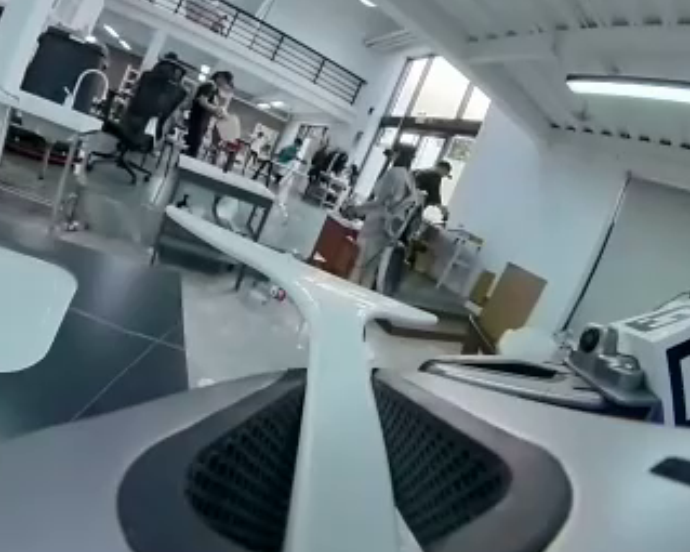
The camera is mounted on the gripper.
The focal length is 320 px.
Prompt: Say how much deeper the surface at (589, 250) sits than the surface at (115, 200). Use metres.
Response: 1.21

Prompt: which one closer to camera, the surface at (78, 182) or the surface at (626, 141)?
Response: surface at (78, 182)

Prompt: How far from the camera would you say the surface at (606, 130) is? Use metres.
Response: 2.96

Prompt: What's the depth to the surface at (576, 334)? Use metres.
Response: 3.43

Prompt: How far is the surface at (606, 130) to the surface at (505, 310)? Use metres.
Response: 2.47

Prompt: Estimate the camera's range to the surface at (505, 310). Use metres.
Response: 3.90

